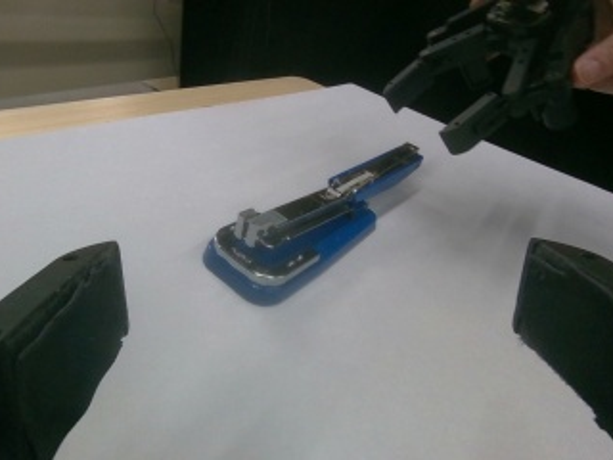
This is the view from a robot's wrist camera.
greater camera distance (the spot at pixel (305,376), the spot at pixel (58,200)) = The spot at pixel (58,200).
greater camera distance (the spot at pixel (79,43), the stapler located at (307,225)) = The spot at pixel (79,43).
greater camera distance (the spot at pixel (537,204), the spot at pixel (397,92)) = The spot at pixel (537,204).
greater camera distance (the spot at pixel (194,388), the spot at pixel (123,52)) = The spot at pixel (123,52).
distance between the spot at pixel (79,43) and the stapler located at (307,225) = 143.9 cm.
Distance (the spot at pixel (397,92), the spot at pixel (537,204)) = 21.0 cm.
